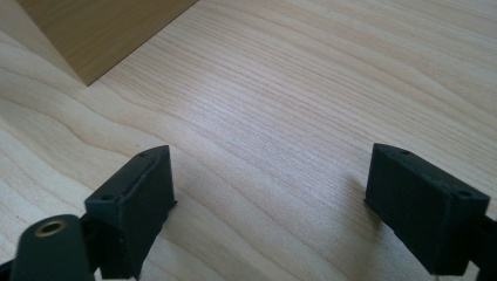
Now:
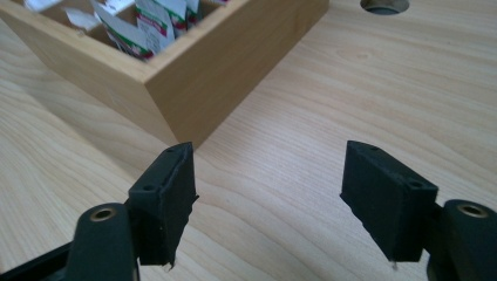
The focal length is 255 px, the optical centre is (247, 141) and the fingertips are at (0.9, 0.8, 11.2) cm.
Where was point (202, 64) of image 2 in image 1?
out of view
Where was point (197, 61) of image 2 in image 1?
out of view
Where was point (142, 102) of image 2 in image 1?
out of view
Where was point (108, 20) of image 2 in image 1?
out of view
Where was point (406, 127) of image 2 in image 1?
[389, 58]
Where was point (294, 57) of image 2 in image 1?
out of view
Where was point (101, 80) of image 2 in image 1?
out of view
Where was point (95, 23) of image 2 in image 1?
out of view
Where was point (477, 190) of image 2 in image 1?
[474, 136]
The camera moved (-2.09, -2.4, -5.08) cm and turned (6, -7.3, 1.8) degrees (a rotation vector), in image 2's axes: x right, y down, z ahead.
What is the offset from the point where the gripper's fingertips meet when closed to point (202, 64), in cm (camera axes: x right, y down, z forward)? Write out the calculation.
Match in image 1: out of view, so can't triangulate
Depth by eye ~ 16.1 cm
Right of the camera = (x - centre x) * depth / focal length = (202 - 247) * 16.1 / 255 = -2.8 cm
Down from the camera = (y - centre y) * depth / focal length = (64 - 141) * 16.1 / 255 = -4.9 cm
Offset = (right, down, depth) - fingertips = (-2.8, -4.9, 16.1) - (0.9, 0.8, 11.2) = (-3.7, -5.7, 4.9) cm
Between the fingers? no
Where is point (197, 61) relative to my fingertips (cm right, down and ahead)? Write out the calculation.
Match in image 1: out of view, so can't triangulate
Depth by eye ~ 15.6 cm
Right of the camera = (x - centre x) * depth / focal length = (197 - 247) * 15.6 / 255 = -3.1 cm
Down from the camera = (y - centre y) * depth / focal length = (61 - 141) * 15.6 / 255 = -4.9 cm
Offset = (right, down, depth) - fingertips = (-3.1, -4.9, 15.6) - (0.9, 0.8, 11.2) = (-4.0, -5.7, 4.4) cm
Between the fingers? no
